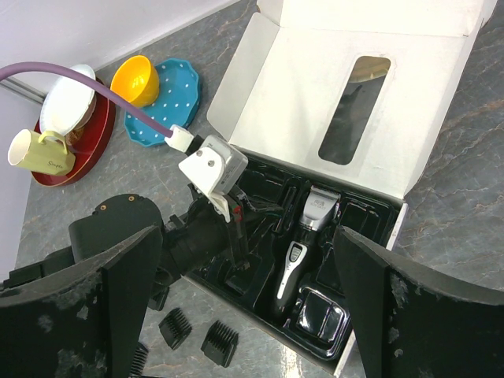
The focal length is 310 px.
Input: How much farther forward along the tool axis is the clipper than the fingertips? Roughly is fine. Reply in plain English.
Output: Looking down the gripper's axis, the fingertips are behind the clipper by 12 centimetres.
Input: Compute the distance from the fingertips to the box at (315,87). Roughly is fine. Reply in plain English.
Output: Straight-line range from the fingertips to the box: 34 centimetres.
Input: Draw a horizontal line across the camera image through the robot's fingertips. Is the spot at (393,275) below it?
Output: Yes.
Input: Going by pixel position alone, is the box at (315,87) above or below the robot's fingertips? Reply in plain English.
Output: The box at (315,87) appears above the robot's fingertips in the picture.
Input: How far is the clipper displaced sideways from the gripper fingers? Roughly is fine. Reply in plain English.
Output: The horizontal offset in the image from the tool tip to the clipper is 7 centimetres to the right.
